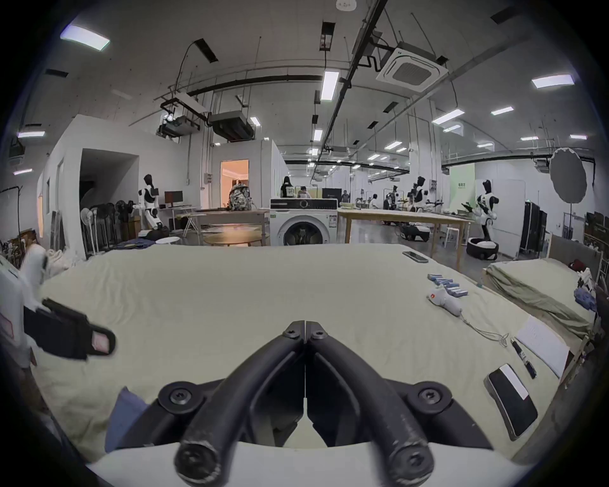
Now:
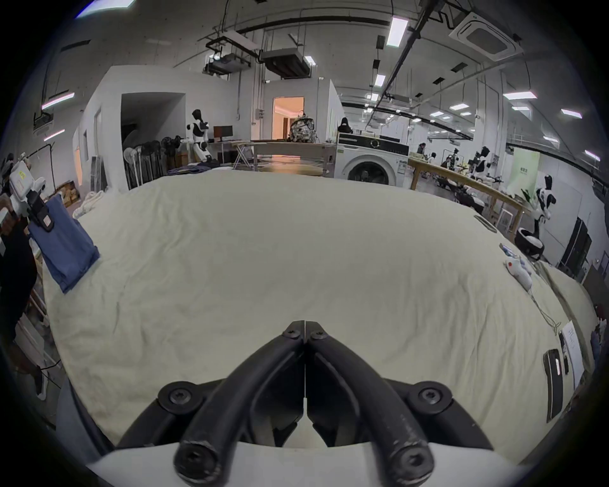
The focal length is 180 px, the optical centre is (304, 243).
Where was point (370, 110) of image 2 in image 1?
[313, 165]
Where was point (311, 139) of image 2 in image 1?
[248, 207]
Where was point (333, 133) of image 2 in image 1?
[278, 193]
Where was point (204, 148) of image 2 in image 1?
[155, 215]
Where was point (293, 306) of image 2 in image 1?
[192, 373]
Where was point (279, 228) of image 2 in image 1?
[194, 308]
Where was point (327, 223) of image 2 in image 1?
[236, 299]
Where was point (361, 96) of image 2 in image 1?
[303, 152]
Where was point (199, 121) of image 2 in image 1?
[150, 186]
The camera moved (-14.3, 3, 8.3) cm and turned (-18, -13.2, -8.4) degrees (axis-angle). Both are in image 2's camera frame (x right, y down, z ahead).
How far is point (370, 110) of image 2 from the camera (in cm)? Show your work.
In image 1: (313, 165)
Lens distortion: too large to triangulate
Depth by eye ≈ 610.6 cm
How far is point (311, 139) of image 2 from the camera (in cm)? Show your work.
In image 1: (248, 207)
Lens distortion: too large to triangulate
Depth by eye ≈ 150.3 cm
